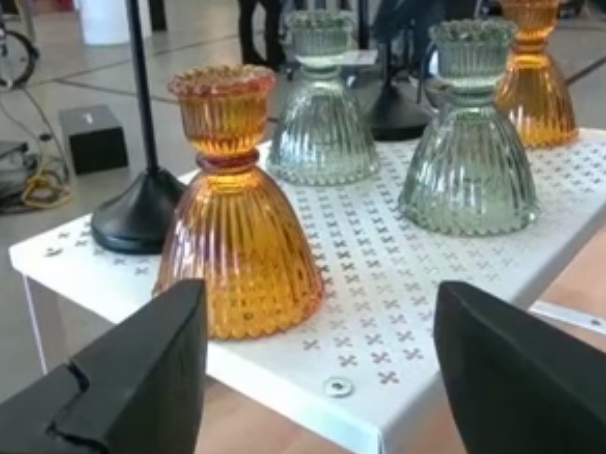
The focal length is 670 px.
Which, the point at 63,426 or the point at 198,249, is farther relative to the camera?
the point at 198,249

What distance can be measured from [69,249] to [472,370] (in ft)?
0.899

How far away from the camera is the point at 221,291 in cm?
25.0

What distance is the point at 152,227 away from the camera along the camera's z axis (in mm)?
320

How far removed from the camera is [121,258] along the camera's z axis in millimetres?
318

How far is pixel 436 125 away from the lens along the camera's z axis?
32.8 cm

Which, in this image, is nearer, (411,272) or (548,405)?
(548,405)

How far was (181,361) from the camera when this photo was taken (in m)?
0.086

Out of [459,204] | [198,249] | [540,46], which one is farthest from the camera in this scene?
[540,46]

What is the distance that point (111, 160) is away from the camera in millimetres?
3282

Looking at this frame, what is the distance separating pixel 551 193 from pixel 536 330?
302 mm

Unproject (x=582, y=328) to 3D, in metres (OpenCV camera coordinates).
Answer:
(0.201, 0.073, 0.502)

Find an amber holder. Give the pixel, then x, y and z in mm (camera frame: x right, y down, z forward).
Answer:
(239, 206), at (-24, -8, 254)

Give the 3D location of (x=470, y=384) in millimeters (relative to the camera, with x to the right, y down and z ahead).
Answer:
(23, 22, 96)

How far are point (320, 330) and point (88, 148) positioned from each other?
10.427 feet

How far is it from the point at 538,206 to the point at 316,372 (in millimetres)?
170

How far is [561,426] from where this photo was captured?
73 millimetres

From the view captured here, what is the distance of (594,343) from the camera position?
48.6cm
